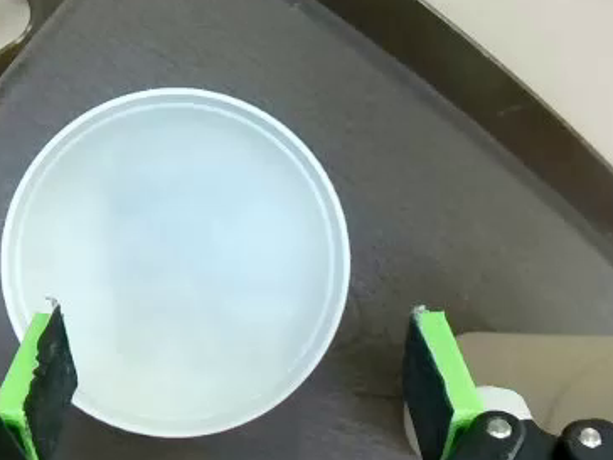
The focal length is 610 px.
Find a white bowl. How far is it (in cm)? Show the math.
Pixel: (174, 258)
Opposite edges: (63, 128), (293, 392)
Size in the image = √((293 − 63)² + (392 − 128)²) = 350 px
Physical size ≈ 11.6 cm
Distance = focal length × physical size / size in the image = 610 × 11.6 / 350 = 20.2 cm
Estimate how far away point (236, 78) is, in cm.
25.8
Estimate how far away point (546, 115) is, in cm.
25.2
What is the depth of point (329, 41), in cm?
26.7
